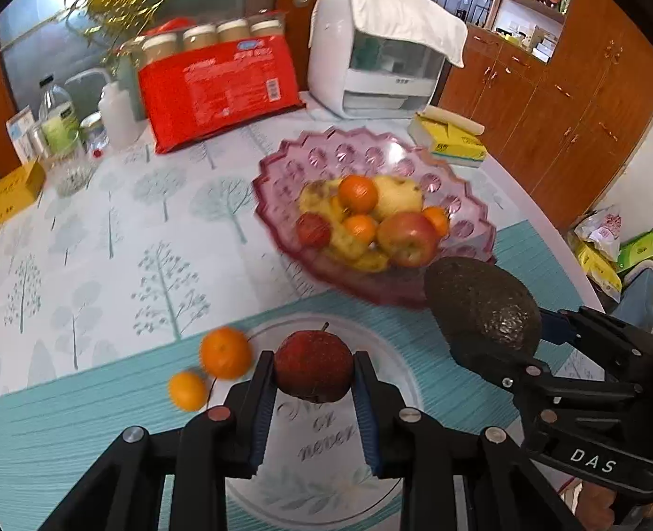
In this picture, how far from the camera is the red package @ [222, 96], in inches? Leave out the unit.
15.3
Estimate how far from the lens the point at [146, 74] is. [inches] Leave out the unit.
11.6
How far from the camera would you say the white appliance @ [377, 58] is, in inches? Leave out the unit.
16.8
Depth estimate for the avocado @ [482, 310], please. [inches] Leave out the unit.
5.2
